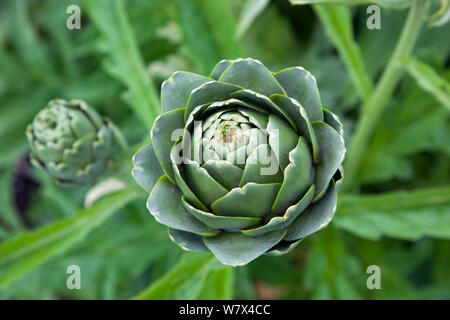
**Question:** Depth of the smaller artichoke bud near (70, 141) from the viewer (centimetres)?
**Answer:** Roughly 44.2 cm.

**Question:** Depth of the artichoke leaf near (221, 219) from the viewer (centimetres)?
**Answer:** Roughly 37.0 cm.

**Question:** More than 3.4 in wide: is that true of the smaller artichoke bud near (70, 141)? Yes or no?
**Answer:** No

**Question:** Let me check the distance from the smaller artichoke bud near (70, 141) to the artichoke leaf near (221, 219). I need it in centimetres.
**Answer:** Approximately 12.1 cm.

